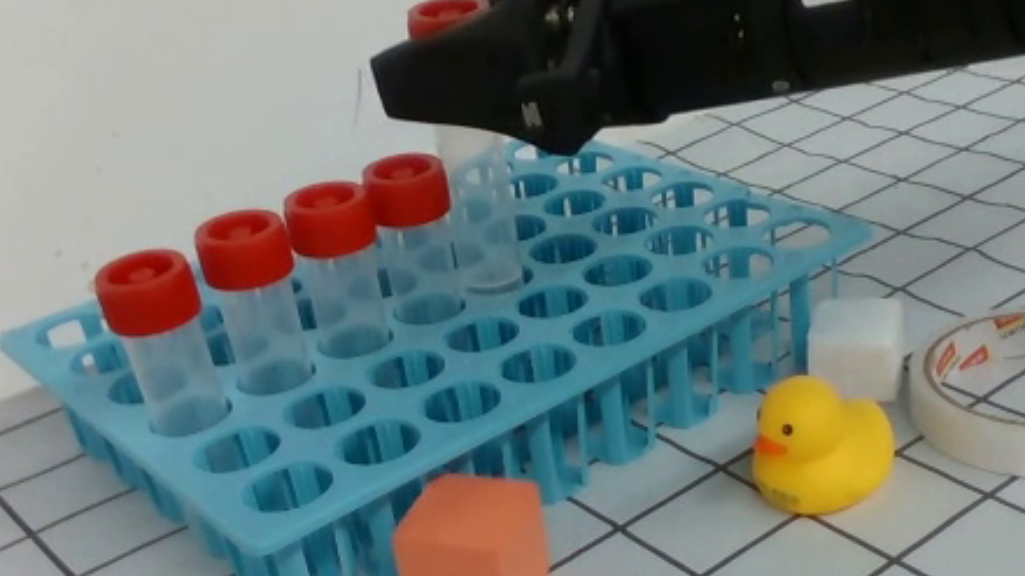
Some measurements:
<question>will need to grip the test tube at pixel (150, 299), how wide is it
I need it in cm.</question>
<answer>2.4cm.</answer>
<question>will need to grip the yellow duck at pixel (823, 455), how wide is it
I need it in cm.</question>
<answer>4.8cm.</answer>
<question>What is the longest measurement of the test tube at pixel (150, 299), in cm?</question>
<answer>6.3cm.</answer>
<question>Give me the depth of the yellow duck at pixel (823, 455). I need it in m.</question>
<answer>0.474m.</answer>
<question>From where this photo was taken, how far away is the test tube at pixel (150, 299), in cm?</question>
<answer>44.7cm.</answer>
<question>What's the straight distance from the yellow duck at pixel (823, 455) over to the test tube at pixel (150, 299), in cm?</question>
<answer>22.2cm.</answer>
